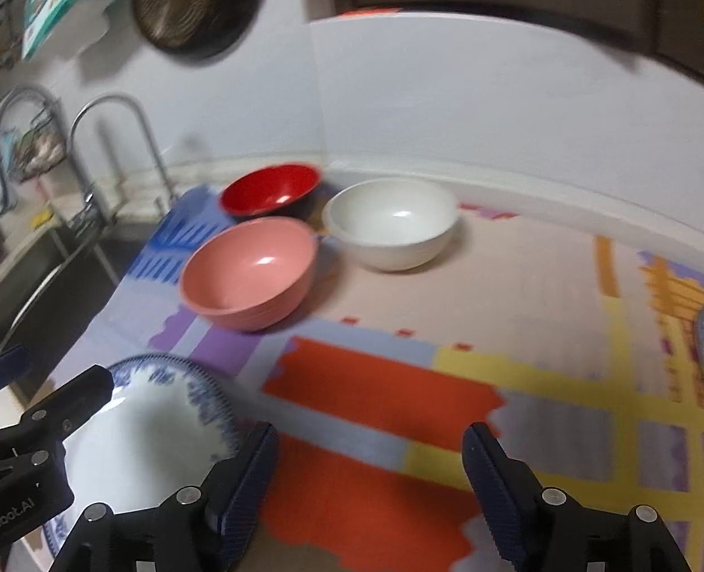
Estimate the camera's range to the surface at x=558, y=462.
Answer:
0.181 meters
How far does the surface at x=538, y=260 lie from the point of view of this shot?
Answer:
0.326 meters
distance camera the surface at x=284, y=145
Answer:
0.452 meters
